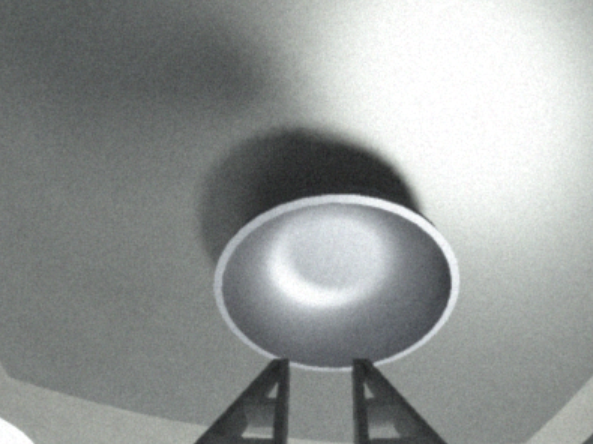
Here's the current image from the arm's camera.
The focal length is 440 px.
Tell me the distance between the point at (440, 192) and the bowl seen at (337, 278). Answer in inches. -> Just about 2.4 in.
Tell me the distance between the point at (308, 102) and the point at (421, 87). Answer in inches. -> Just about 1.6 in.
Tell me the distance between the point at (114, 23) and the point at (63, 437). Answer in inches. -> Just about 14.9 in.
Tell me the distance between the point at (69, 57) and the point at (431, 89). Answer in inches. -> Just about 5.4 in.
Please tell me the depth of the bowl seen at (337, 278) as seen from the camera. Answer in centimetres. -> Looks like 20.1 cm.
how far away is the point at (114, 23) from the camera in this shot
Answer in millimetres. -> Depth: 141 mm.
